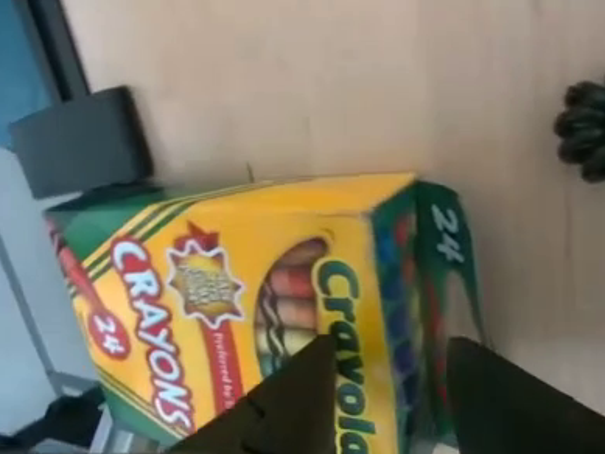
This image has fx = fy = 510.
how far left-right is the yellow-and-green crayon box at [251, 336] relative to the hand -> left: 3.3 centimeters
